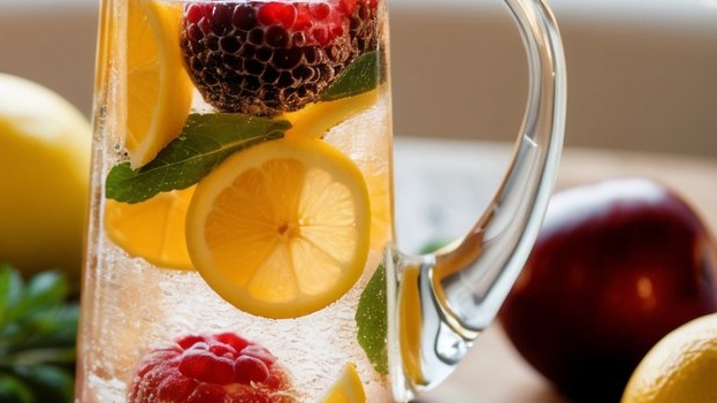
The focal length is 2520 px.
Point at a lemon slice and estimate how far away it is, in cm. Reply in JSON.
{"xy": [281, 227], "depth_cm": 70.7}
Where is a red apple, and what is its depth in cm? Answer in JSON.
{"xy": [608, 283], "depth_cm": 87.4}
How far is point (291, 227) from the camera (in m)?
0.708
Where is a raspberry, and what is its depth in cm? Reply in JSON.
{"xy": [274, 40], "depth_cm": 68.7}
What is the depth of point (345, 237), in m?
0.717
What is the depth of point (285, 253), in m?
0.708
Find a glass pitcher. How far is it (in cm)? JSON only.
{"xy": [261, 214], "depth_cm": 70.5}
